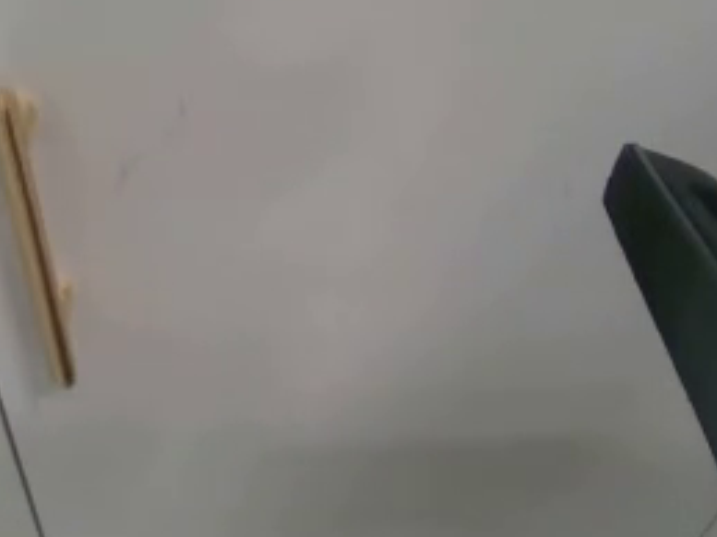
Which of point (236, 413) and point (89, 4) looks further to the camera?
point (236, 413)

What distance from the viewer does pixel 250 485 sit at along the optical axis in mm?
465

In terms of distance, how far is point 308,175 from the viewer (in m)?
0.304

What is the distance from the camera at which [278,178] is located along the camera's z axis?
0.993 feet

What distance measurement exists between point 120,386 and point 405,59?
194mm

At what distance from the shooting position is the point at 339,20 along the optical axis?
0.848 ft

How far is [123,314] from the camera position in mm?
344

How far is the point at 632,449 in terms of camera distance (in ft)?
1.622

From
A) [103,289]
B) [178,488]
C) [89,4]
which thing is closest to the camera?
[89,4]

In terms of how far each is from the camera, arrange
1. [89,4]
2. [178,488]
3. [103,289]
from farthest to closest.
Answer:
[178,488], [103,289], [89,4]

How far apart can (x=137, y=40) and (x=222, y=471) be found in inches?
10.33

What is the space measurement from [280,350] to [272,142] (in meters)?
0.116

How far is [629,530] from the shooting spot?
57.3cm

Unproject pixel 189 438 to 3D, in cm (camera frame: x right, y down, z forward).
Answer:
(-8.1, 8.0, 42.1)

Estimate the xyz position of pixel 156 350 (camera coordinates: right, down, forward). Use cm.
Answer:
(-8.4, 3.4, 36.5)

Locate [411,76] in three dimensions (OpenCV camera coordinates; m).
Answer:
(0.015, -0.060, 0.280)

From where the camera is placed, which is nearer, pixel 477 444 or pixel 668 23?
pixel 668 23

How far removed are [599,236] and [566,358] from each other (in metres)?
0.081

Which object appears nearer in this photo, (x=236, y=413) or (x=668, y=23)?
(x=668, y=23)

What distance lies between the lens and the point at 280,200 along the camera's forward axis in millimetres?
311

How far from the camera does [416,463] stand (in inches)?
18.58

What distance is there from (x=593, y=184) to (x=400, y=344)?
4.18 inches

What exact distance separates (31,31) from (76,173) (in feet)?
0.184
